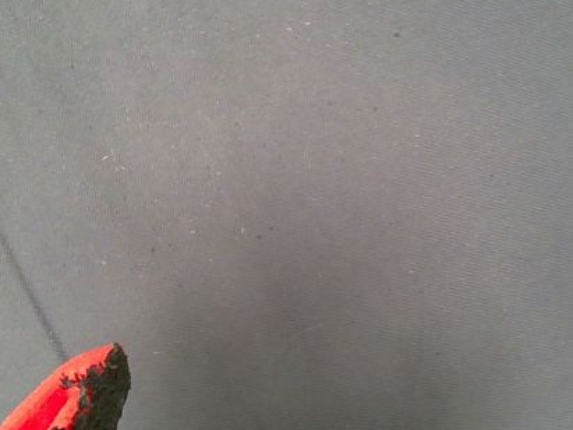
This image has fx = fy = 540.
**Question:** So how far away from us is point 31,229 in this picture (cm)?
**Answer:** Approximately 17.4 centimeters.

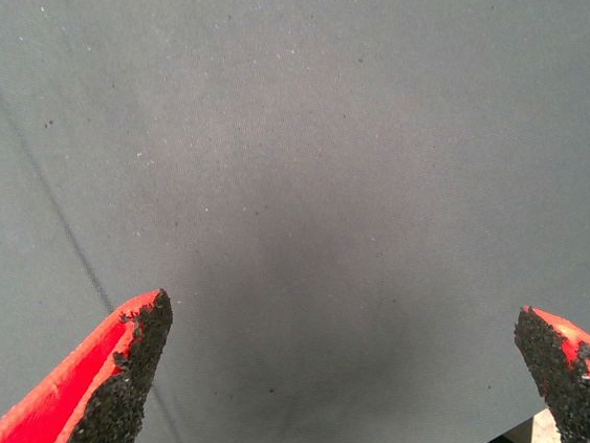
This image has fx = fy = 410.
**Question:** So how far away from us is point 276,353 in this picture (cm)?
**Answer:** Approximately 18.8 centimeters.

